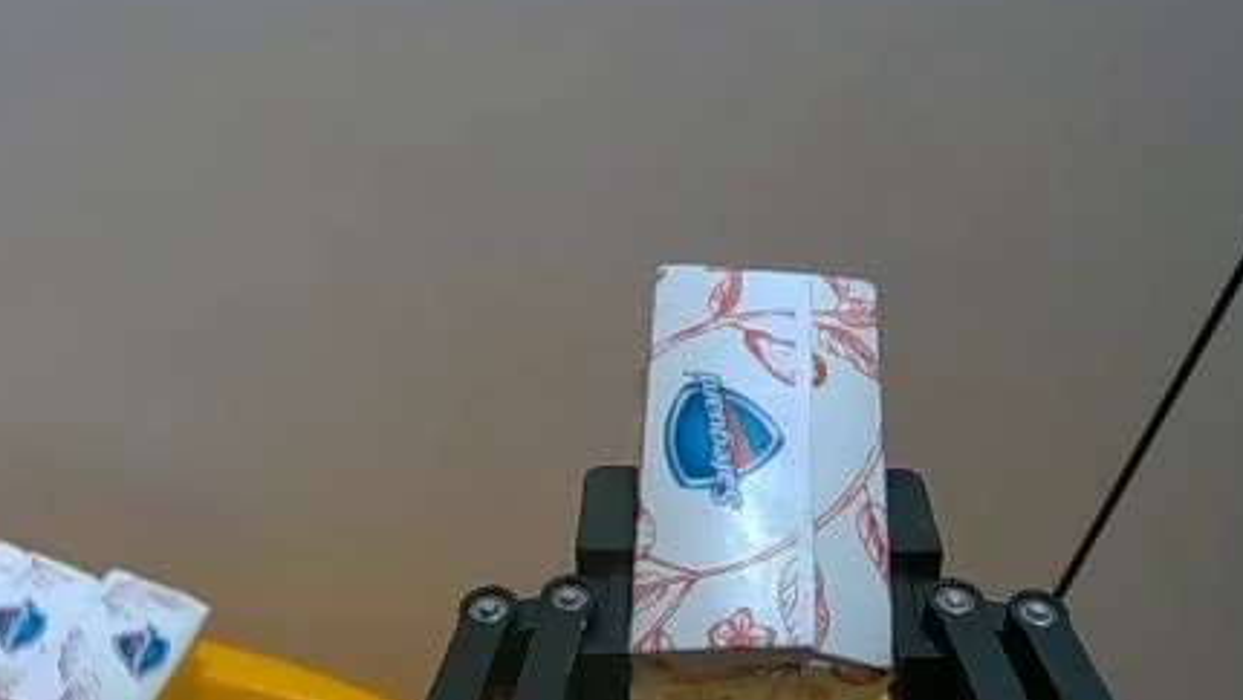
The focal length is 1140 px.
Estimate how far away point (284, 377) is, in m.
0.373
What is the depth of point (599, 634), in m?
0.146
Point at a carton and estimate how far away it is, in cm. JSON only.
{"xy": [753, 400], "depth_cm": 15.9}
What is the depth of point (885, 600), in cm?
15.0
